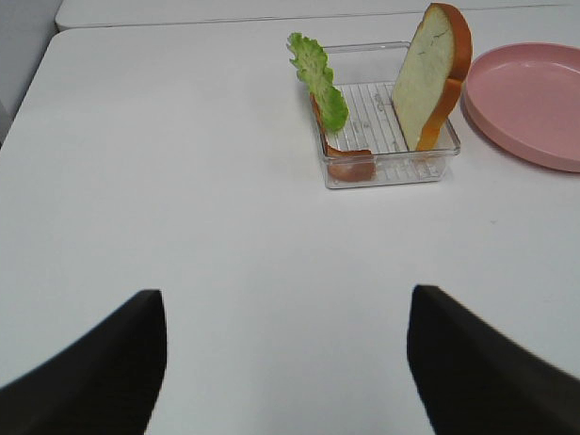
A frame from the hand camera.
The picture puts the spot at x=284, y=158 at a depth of fifty centimetres.
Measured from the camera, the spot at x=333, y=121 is fifty-one centimetres away.
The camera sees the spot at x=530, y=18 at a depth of sixty-eight centimetres.
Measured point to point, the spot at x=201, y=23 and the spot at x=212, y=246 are forty centimetres apart.
